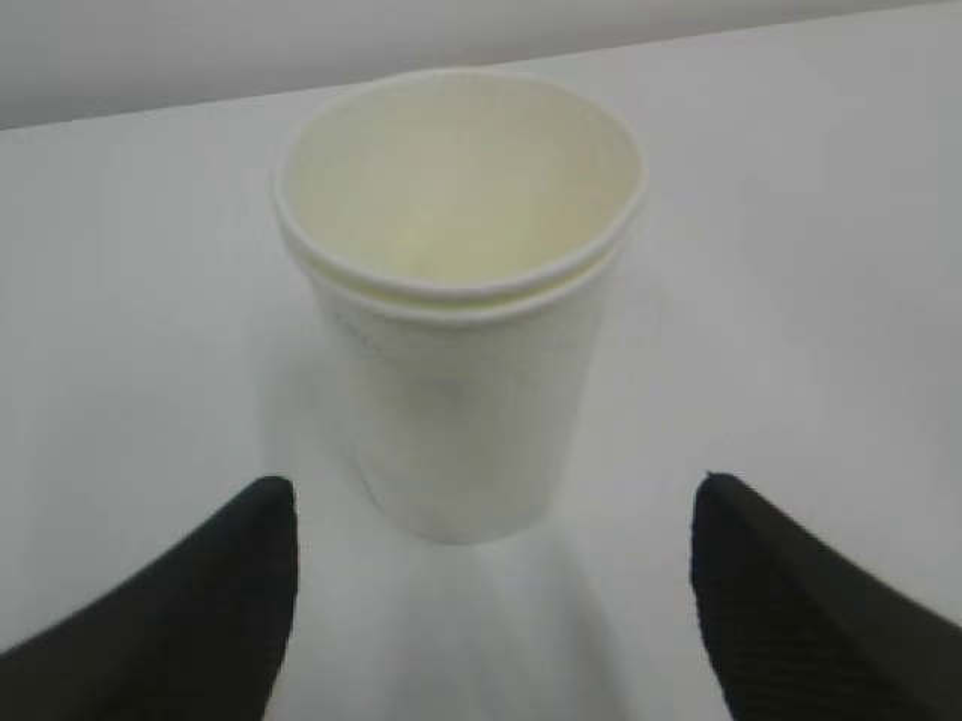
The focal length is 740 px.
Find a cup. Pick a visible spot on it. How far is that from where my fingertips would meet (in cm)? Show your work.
Where the fingertips would meet: at (498, 554), depth ≈ 12.0 cm
Cup: at (456, 206), depth ≈ 17.7 cm
Forward = object depth − fingertip depth = 17.7 − 12.0 = 5.7 cm
Right of the fingertips ≈ -0.9 cm
Down from the fingertips ≈ -6.6 cm
Distance = √(forward² + right² + down²) = √(5.7² + (-0.9)² + (-6.6)²) = 8.8 cm
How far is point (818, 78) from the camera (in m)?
0.364
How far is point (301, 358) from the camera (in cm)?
21.6
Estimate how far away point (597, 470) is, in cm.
18.7
